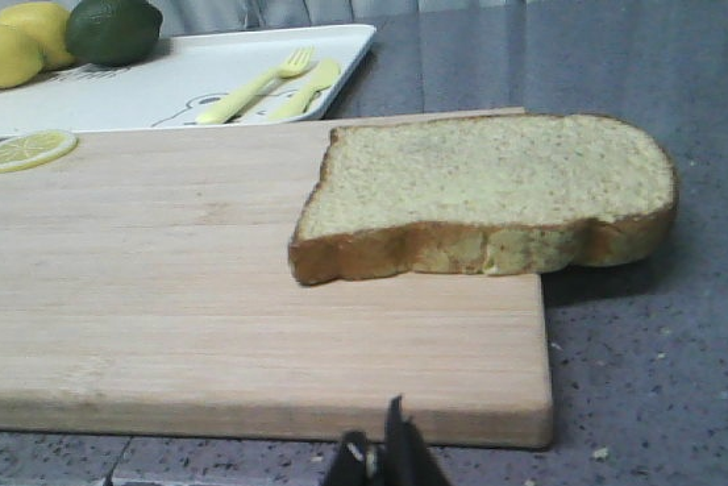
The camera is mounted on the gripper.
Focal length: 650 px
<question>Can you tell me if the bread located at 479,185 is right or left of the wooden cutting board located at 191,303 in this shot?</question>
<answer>Right</answer>
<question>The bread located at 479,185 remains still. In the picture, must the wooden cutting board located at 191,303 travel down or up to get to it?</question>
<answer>Up</answer>
